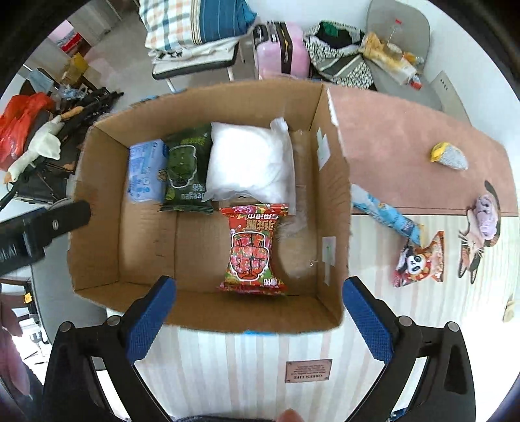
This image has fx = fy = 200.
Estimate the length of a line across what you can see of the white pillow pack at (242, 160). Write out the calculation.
True span ≈ 10.3 cm
Opposite edges: (209, 157), (293, 166)
Span in pixels = √((293 − 209)² + (166 − 157)²) = 84 px
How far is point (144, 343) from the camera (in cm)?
6.4
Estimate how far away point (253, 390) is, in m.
0.249
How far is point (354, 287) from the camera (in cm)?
9.0
